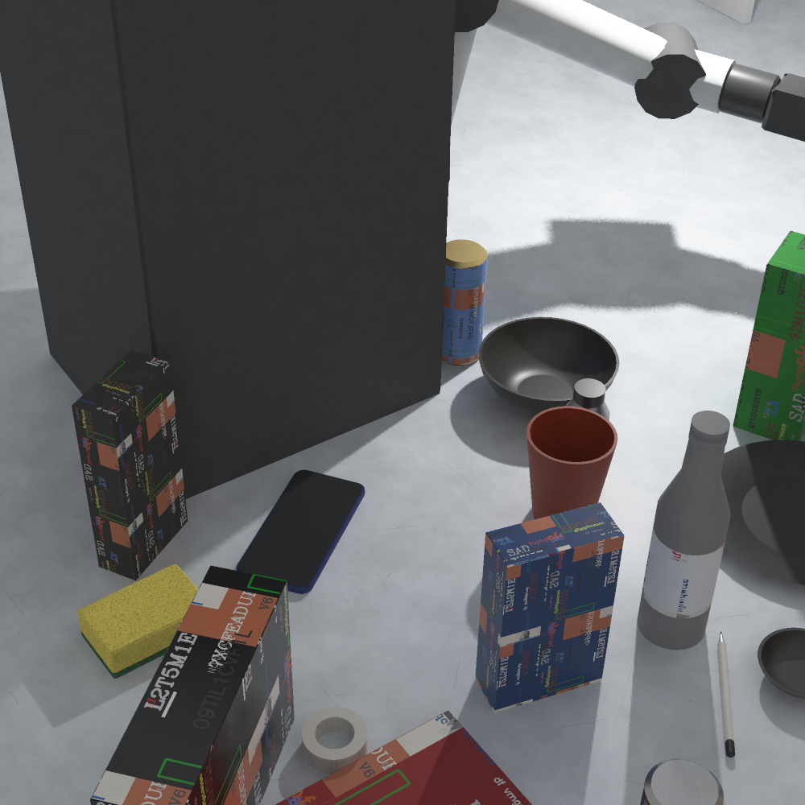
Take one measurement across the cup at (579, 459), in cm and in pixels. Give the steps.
Physical size ≈ 7.7 cm
Opposite edges: (528, 464), (612, 457)
Size in pixels = √((612 − 528)² + (464 − 457)²) = 84 px
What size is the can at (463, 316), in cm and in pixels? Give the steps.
Physical size ≈ 14.0 cm
Opposite edges: (462, 365), (467, 239)
Size in pixels = √((467 − 462)² + (365 − 239)²) = 126 px
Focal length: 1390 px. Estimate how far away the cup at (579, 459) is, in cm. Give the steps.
Depth = focal length × physical size ÷ size in pixels = 1390 × 7.7 ÷ 84 = 127.4 cm
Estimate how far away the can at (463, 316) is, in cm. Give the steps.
Depth = focal length × physical size ÷ size in pixels = 1390 × 14.0 ÷ 126 = 154.4 cm
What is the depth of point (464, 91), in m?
2.059
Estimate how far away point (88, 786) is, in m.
1.093
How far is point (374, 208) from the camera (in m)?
1.295
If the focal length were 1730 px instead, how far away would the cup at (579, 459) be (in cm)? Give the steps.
Depth = focal length × physical size ÷ size in pixels = 1730 × 7.7 ÷ 84 = 158.6 cm
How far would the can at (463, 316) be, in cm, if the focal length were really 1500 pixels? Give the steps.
Depth = focal length × physical size ÷ size in pixels = 1500 × 14.0 ÷ 126 = 166.7 cm
